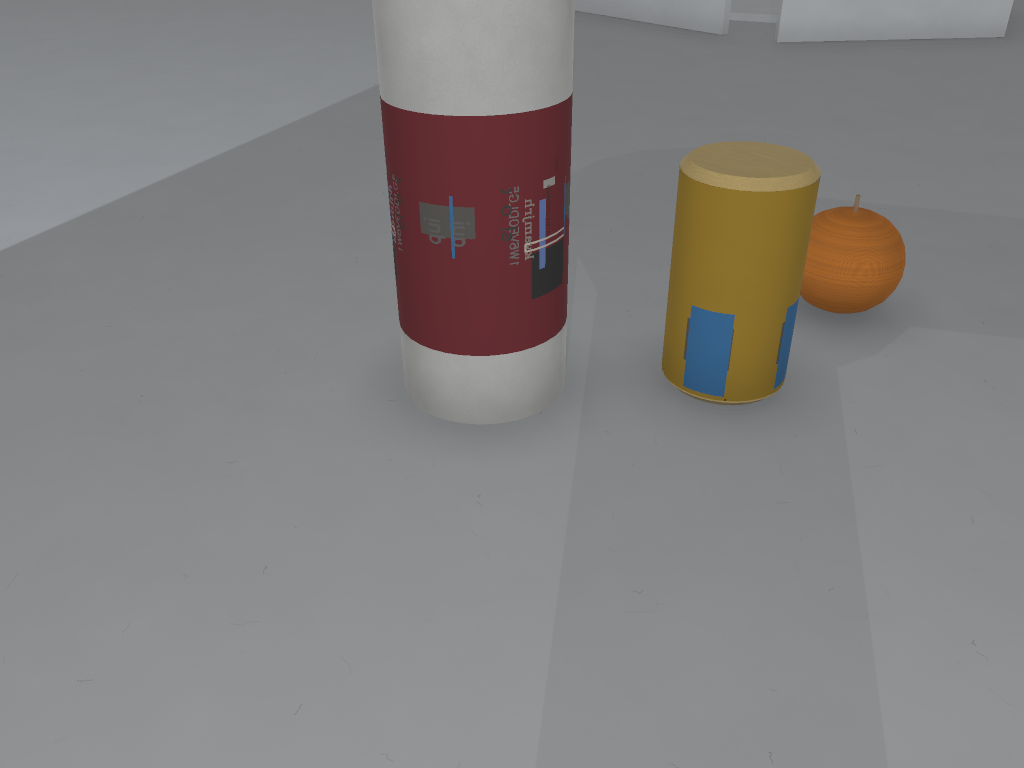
Q1. Measure the surface at (701, 388) to the can located at (737, 269), straight line. Measure in mm. Format: JSON
A1. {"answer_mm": 69}

Q2. What's the depth to the can located at (737, 269) (mm)? Format: JSON
A2. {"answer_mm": 420}

Q3. Estimate the distance between the camera and the surface at (790, 219). Measure in mm. Format: JSON
A3. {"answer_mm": 410}

Q4. please estimate depth for the surface at (737, 231)
Measure in mm. Format: JSON
A4. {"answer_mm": 411}

